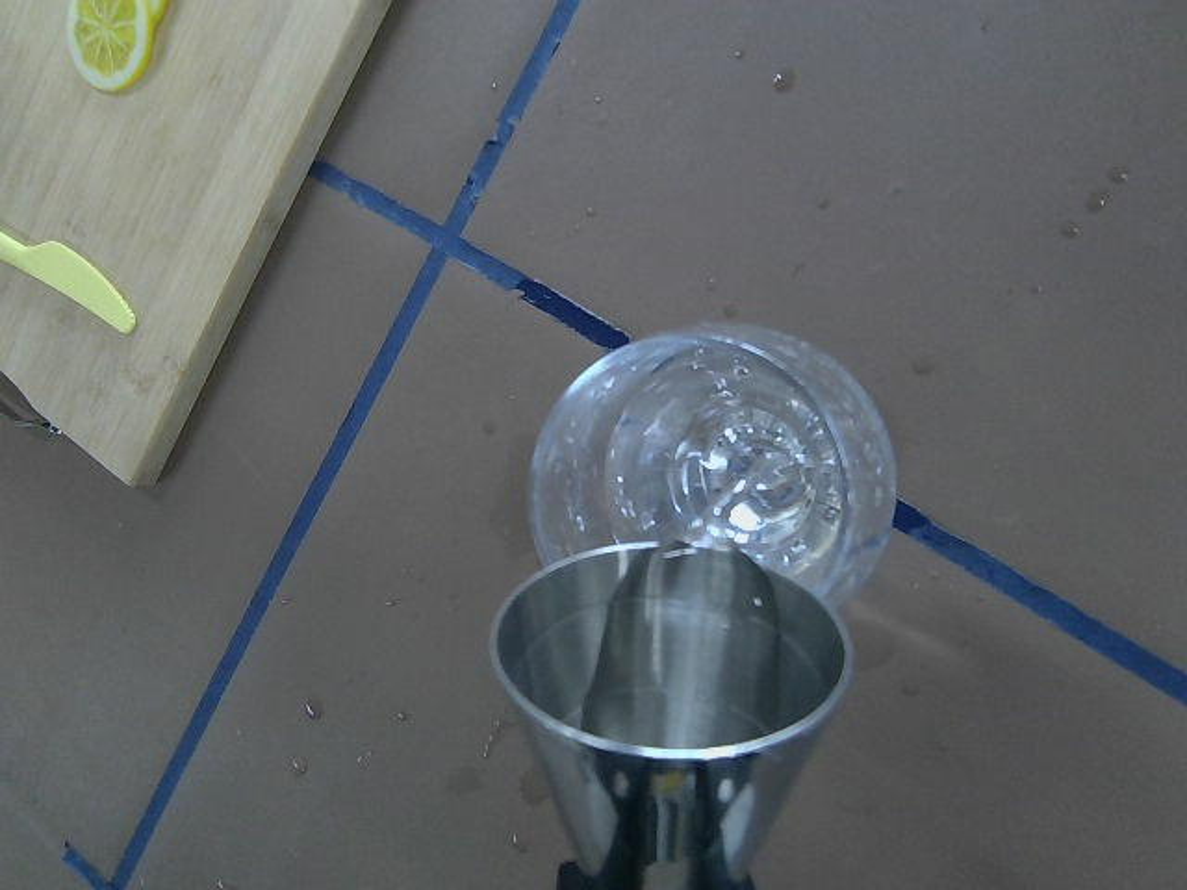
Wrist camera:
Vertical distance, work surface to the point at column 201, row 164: 1.7 cm
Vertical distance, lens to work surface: 35.6 cm
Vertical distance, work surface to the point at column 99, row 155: 1.7 cm
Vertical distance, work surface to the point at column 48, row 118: 1.7 cm
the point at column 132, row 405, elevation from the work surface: 1.7 cm
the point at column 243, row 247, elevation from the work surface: 1.5 cm
